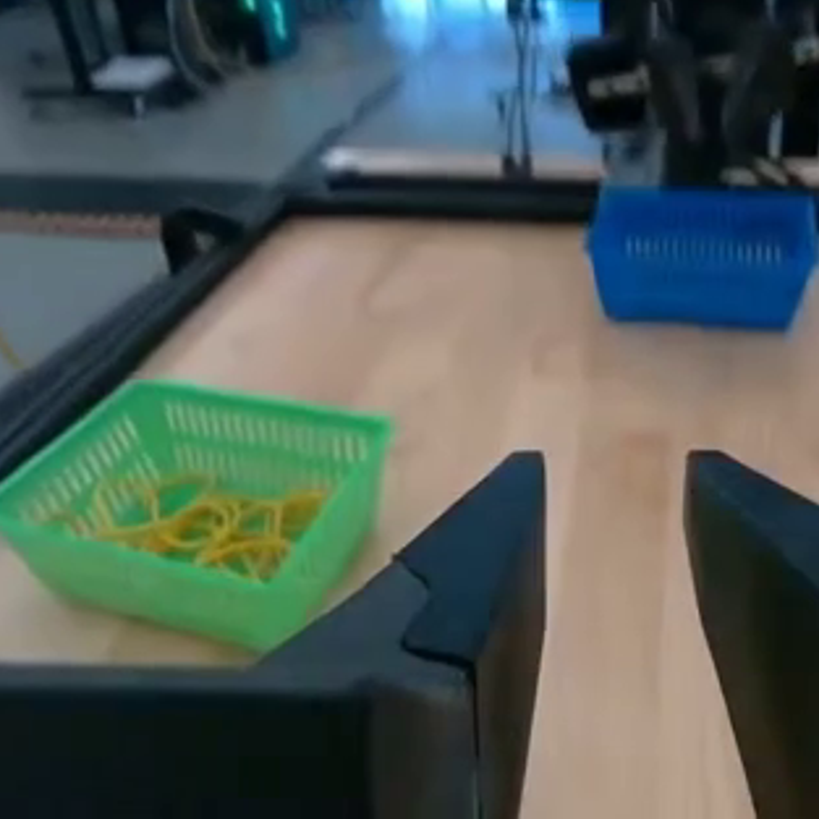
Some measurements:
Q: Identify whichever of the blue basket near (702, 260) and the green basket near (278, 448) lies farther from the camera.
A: blue basket
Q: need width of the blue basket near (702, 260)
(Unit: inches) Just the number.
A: 5.7
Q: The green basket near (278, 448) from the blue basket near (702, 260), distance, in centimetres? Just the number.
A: 28.7
